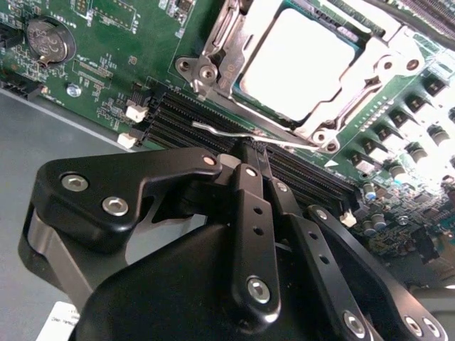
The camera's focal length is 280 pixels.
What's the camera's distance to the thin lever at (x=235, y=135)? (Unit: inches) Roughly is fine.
around 6 inches
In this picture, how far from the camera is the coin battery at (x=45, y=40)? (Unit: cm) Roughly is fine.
around 14 centimeters
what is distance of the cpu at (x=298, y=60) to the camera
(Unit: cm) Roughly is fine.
around 13 centimeters
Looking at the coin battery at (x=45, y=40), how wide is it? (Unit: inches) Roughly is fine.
around 1 inch
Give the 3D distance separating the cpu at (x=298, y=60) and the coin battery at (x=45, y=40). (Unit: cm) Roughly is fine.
around 12 centimeters
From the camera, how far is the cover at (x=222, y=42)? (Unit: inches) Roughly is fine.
around 5 inches
